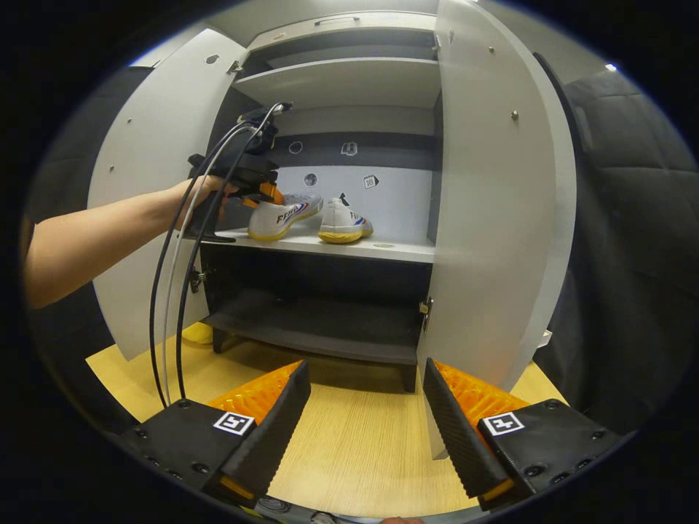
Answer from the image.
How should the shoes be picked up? Grip each shoe gently by its heel or sides so the upper isn't crushed.
which of the spot at 285,145 and the held shoe at pixel 285,215 does the camera see from farther away Given the spot at 285,145 and the held shoe at pixel 285,215, the farther one from the lens is the spot at 285,145.
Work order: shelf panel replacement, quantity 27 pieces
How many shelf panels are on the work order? The work order lists 27 pieces.
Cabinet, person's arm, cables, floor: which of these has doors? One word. Cabinet
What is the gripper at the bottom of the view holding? Nothing, its jaws are open.
